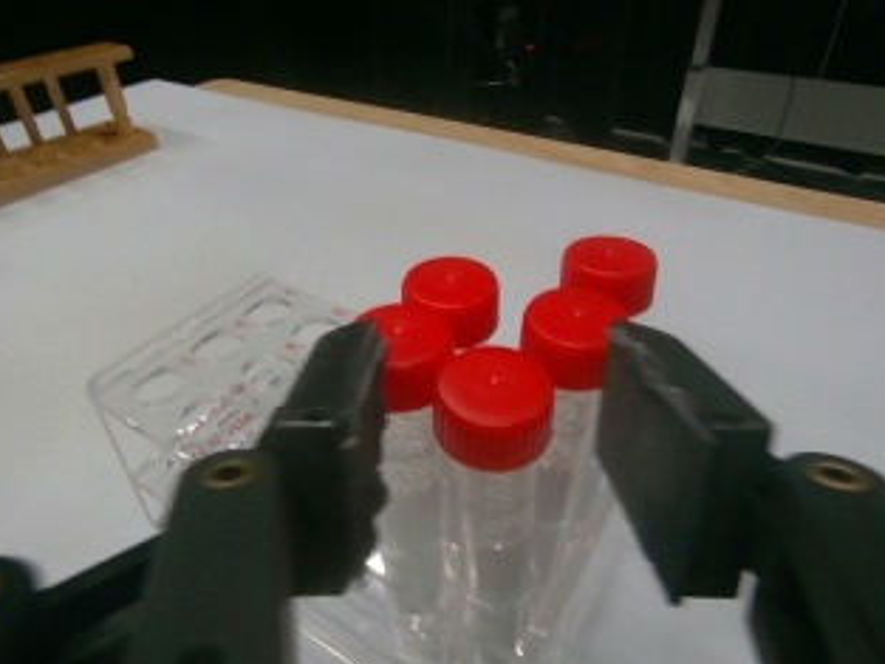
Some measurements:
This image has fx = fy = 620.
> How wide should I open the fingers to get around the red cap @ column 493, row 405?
Maybe 0.7 inches.
